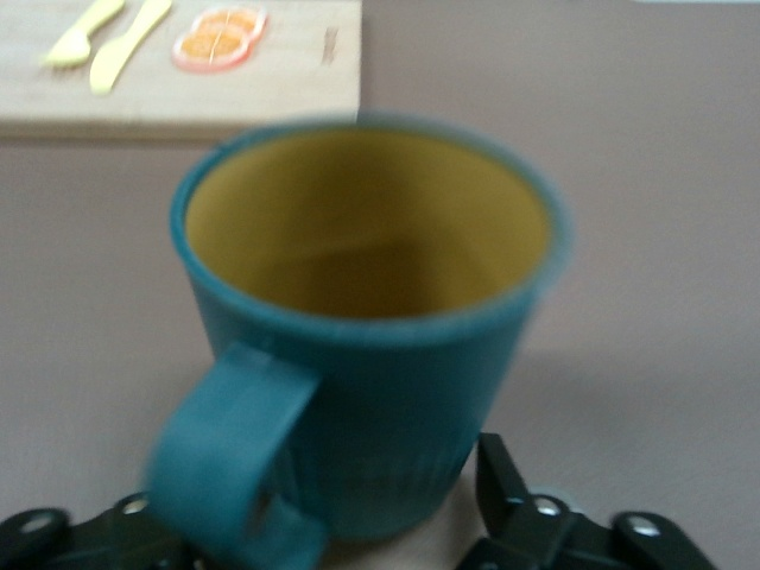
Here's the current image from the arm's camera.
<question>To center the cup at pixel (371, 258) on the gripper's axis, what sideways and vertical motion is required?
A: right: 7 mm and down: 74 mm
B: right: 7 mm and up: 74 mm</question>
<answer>B: right: 7 mm and up: 74 mm</answer>
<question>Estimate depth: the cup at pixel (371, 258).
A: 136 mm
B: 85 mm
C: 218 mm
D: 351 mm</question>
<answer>A: 136 mm</answer>
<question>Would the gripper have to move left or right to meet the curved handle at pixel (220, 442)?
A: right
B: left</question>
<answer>B: left</answer>
